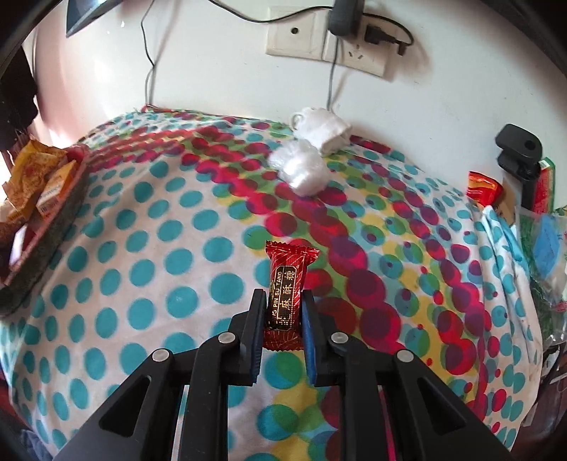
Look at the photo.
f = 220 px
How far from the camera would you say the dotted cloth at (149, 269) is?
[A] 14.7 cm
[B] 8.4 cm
A
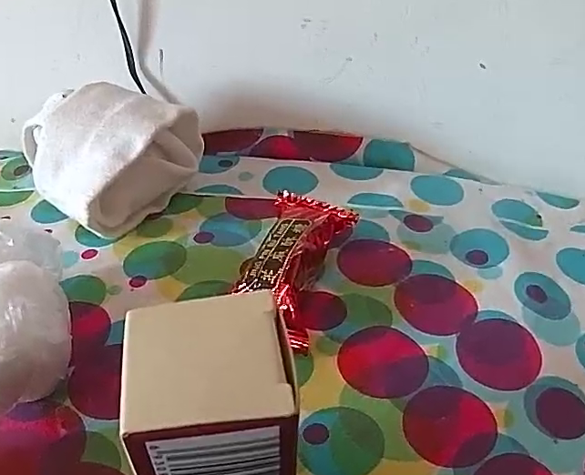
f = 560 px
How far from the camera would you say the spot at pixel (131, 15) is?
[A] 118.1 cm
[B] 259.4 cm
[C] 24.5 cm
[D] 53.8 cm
C
